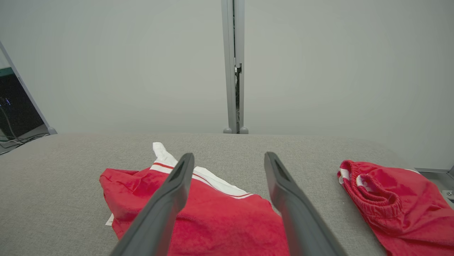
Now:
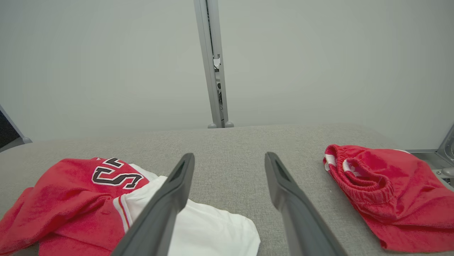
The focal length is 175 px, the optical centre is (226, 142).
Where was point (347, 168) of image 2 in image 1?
[360, 183]
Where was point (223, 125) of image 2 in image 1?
[238, 130]
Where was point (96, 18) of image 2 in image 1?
[129, 22]
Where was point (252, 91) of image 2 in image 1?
[269, 99]
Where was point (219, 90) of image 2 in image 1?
[237, 93]
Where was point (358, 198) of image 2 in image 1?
[369, 211]
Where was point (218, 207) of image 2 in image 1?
hidden
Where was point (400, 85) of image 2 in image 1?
[417, 104]
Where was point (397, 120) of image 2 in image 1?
[410, 138]
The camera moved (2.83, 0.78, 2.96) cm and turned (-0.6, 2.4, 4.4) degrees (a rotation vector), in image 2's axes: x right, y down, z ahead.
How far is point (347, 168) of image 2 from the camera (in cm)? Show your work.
Match in image 1: (360, 183)
Lens distortion: small
With the camera's turn undone = (360, 183) rotated by (0.6, -2.4, -4.4) degrees = (351, 170)
Shift in x = 351 - 347 = 4 px, too small to triangulate
Estimated depth ≈ 24.0 cm
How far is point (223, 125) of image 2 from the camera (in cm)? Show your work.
Match in image 1: (238, 130)
Lens distortion: small
With the camera's turn undone = (238, 130) rotated by (0.6, -2.4, -4.4) degrees = (230, 128)
Shift in x = 230 - 223 = 7 px, too small to triangulate
Estimated depth ≈ 77.6 cm
